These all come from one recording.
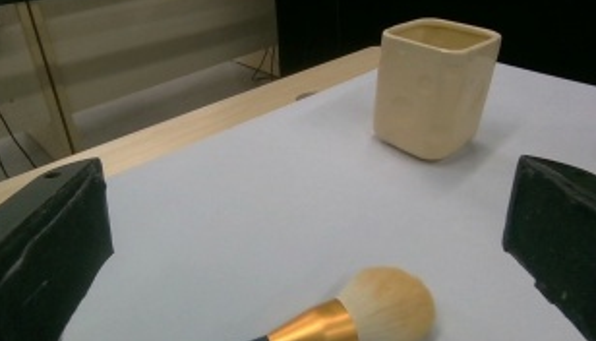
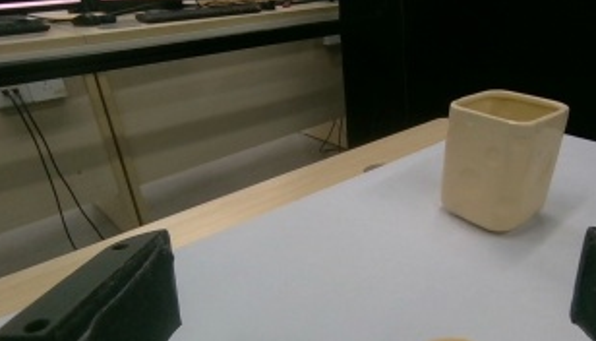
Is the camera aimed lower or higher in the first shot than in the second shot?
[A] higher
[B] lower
B

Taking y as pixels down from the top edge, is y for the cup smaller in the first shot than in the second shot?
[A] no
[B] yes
B

